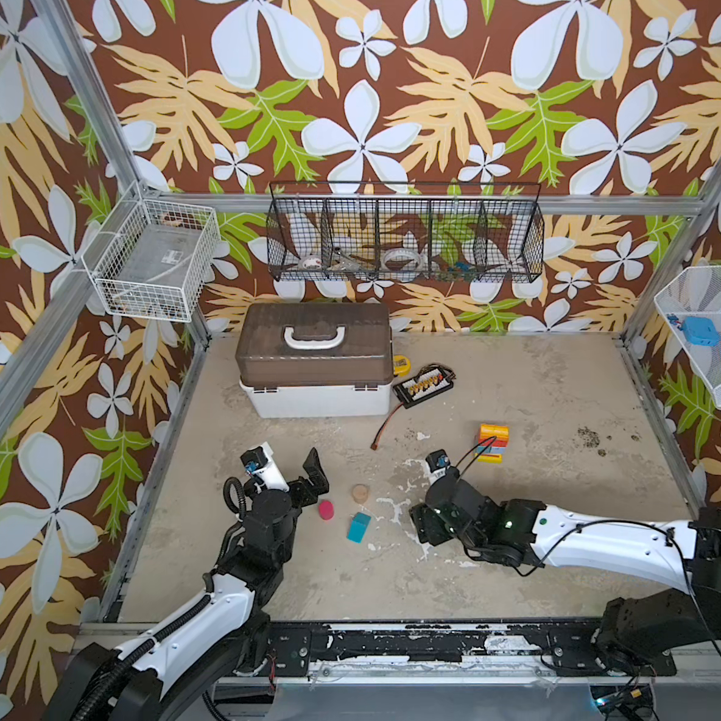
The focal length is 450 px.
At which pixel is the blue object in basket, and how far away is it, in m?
(698, 331), 0.871 m
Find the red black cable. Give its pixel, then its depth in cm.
(376, 444), 101.2 cm
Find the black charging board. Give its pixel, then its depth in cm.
(433, 379), 111.0 cm
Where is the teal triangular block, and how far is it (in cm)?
(357, 525), 88.6 cm
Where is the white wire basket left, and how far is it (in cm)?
(152, 260), 86.9 cm
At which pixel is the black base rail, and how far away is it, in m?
(511, 648), 0.765 m
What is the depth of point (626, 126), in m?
0.848
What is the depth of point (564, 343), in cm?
122.1
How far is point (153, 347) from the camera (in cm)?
104.0
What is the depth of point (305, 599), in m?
0.812
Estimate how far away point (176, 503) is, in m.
0.935
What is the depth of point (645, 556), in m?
0.474
